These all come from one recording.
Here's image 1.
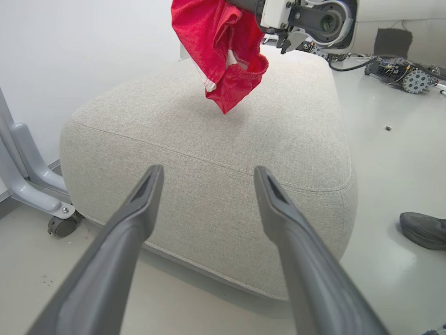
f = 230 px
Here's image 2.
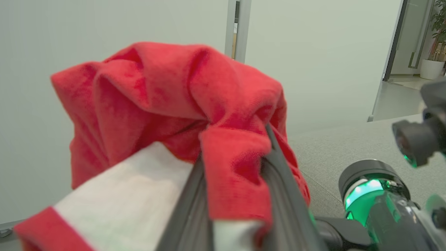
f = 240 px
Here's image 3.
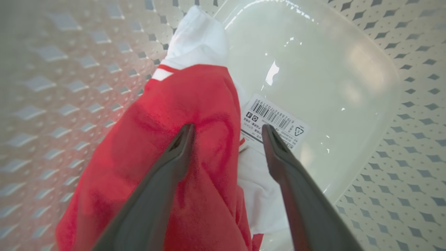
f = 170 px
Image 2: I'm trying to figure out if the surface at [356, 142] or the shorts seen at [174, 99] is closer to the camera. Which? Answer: shorts seen at [174, 99]
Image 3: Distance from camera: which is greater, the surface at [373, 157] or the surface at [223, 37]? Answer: surface at [373, 157]
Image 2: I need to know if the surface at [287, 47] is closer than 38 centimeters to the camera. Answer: No.
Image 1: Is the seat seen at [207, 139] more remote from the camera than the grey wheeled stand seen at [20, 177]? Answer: No.
